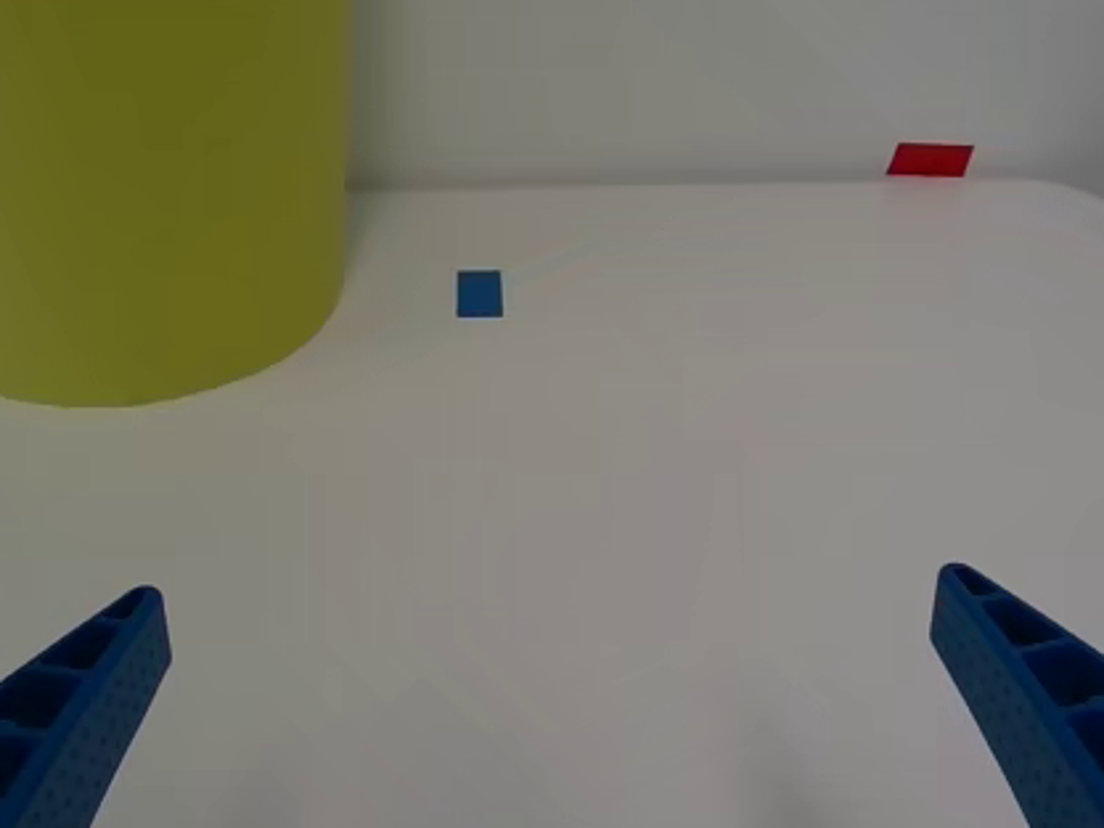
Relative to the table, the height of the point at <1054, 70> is 5.9 centimeters.
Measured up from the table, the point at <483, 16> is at 8.6 centimeters.
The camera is 22.2 centimeters above the table.
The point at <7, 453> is 0.0 centimeters above the table.
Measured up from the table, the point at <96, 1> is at 14.3 centimeters.
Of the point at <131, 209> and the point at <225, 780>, the point at <225, 780> is lower.
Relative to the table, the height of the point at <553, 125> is 3.2 centimeters.
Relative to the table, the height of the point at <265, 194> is 7.0 centimeters.
